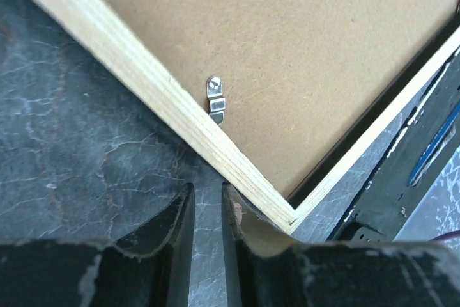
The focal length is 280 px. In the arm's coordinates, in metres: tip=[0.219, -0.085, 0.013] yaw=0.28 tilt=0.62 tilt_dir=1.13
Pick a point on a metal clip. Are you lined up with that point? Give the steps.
Metal clip: at (214, 86)
Where the gripper would land, going straight down: (200, 180)
Error right in the picture ≈ 0.005 m
Error up in the picture ≈ 0.055 m
Picture right, in the arm's axes = (cos(yaw), sin(yaw)) = (cos(0.28), sin(0.28)) = (0.961, 0.276)
Picture up, in the arm's axes = (-sin(yaw), cos(yaw)) = (-0.276, 0.961)
Move = error right × picture right + error up × picture up = 0.005 × (0.961, 0.276) + 0.055 × (-0.276, 0.961) = (-0.010, 0.054) m
Goal = tip + move = (0.219, -0.085) + (-0.010, 0.054) = (0.209, -0.031) m
Length of the move = √((-0.010)² + 0.054²) = 0.055 m
Lined up (within 0.02 m)? 0.055 ≥ 0.02, so no
